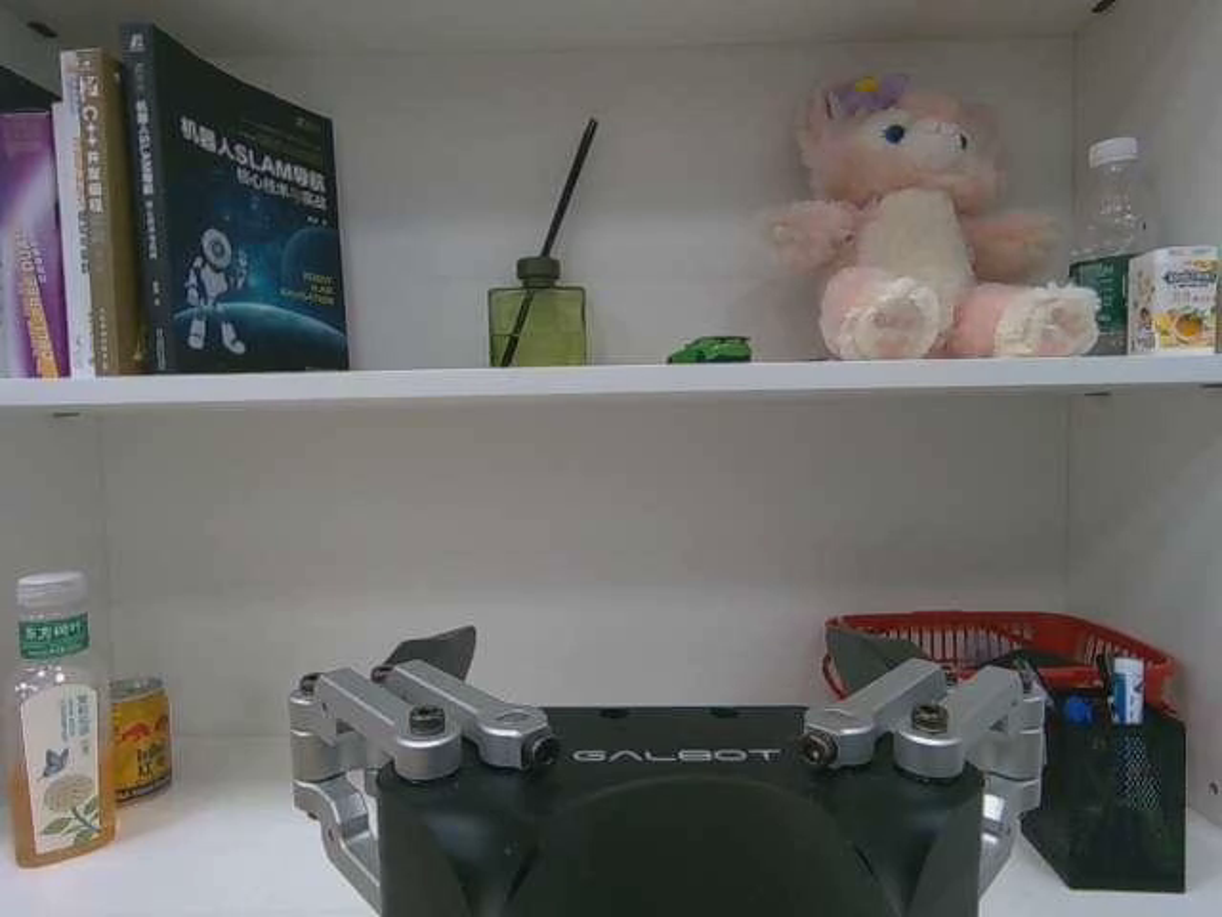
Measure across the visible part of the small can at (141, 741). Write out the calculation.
Physical size ≈ 9.4 cm
Edges: (141, 679), (141, 795)
Apparent size = 795 - 679 = 116 px
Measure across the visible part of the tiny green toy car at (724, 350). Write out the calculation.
Physical size ≈ 5.5 cm
Edges: (676, 350), (751, 350)
Apparent size = 751 - 676 = 75 px
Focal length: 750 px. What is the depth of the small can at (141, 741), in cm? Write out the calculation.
Distance from the camera = focal length * physical size / apparent size = 750 * 9.4 / 116 = 60.8 cm
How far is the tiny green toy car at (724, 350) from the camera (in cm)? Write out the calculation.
Distance from the camera = focal length * physical size / apparent size = 750 * 5.5 / 75 = 55.0 cm
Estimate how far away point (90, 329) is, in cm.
54.3
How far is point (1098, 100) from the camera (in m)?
0.666
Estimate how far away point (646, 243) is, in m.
0.720
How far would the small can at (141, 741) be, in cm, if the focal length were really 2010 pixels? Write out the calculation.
Distance from the camera = focal length * physical size / apparent size = 2010 * 9.4 / 116 = 162.9 cm
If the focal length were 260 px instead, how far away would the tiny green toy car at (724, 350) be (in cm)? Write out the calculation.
Distance from the camera = focal length * physical size / apparent size = 260 * 5.5 / 75 = 19.1 cm
